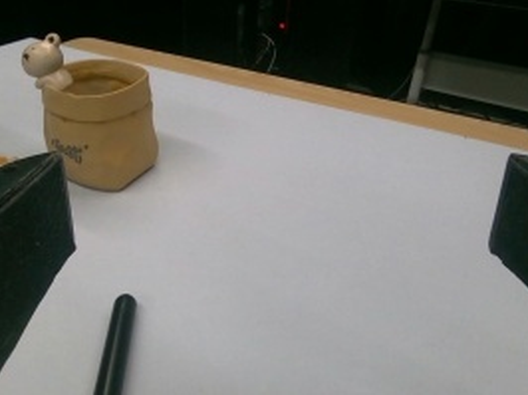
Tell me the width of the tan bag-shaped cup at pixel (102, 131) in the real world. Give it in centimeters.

The tan bag-shaped cup at pixel (102, 131): about 7.5 centimeters.

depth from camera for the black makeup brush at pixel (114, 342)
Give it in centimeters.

The camera is 20.0 centimeters from the black makeup brush at pixel (114, 342).

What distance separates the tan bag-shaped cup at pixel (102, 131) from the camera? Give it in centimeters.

Estimated at 29.1 centimeters.

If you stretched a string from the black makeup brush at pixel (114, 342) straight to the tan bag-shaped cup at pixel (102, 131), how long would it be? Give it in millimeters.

The distance is about 142 millimeters.

